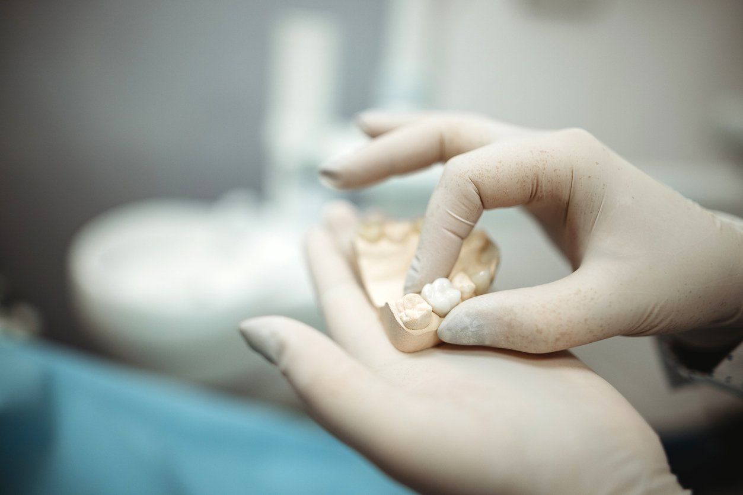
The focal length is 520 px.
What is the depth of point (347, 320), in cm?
21.8
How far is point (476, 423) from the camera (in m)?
0.162
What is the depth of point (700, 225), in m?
0.189
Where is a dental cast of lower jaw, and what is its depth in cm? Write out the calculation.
Position in the image: (432, 291)
Endpoints: (367, 221), (453, 307)
Size in pixels = √((453 - 367)² + (307 - 221)²) = 122 px
Actual size ≈ 4.8 cm
Depth = focal length · actual size / size in pixels = 520 · 4.8 / 122 = 20.5 cm
